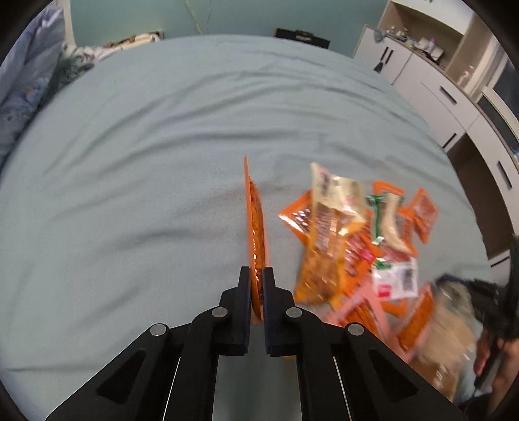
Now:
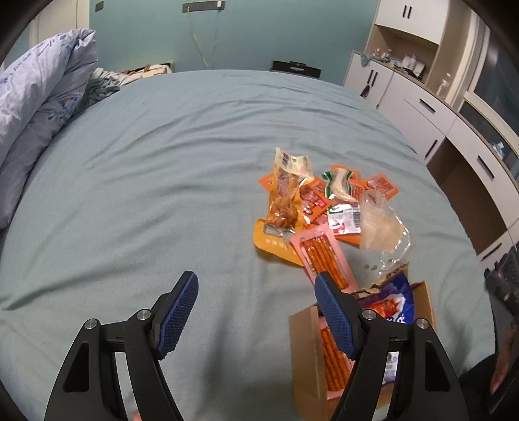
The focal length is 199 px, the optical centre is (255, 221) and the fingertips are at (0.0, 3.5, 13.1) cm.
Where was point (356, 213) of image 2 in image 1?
[408, 271]
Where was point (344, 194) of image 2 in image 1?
[396, 239]
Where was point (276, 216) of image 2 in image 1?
[311, 292]
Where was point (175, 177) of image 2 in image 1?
[144, 214]
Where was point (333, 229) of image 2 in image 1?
[378, 293]
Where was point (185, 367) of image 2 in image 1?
out of view
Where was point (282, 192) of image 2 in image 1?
[320, 246]
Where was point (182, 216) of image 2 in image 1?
[161, 292]
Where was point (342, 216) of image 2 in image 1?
[391, 275]
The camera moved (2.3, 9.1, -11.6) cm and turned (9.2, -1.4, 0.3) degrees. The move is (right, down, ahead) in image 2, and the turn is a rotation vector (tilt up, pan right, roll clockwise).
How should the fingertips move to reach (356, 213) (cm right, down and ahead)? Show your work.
Same point in image 1: (408, 271)
Lens distortion: too large to triangulate
Estimated depth ≈ 27.9 cm
Right of the camera ≈ 15.6 cm
Down from the camera ≈ -1.2 cm
From the fingertips = (right, down, depth) - fingertips = (15.6, -1.2, 27.9) - (0.0, 3.5, 13.1) = (15.6, -4.7, 14.8) cm
Would closing now pinch that exact spot? no
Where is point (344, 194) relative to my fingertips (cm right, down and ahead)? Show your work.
Same point in image 1: (396, 239)
Lens distortion: significant, but it mostly cancels in the depth
Without the rotation = (396, 239) rotated by (-9.2, 1.4, -0.3) degrees = (408, 272)
Disparity in y = 272 - 194 = 78 px
Pixels from centre = 272 - 221 = 51 px
Depth = (focal length · move down - pixels from centre · move ahead) / disparity = (199 · 9.1 - 51 · (-11.6)) / 78 = (1810.9 - (-591.6)) / 78 = 2402.5 / 78 = 30.8 cm
Right of the camera ≈ 15.0 cm
Down from the camera ≈ -4.5 cm
From the fingertips = (right, down, depth) - fingertips = (15.0, -4.5, 30.8) - (0.0, 3.5, 13.1) = (15.0, -8.0, 17.7) cm
Would closing now pinch that exact spot? no
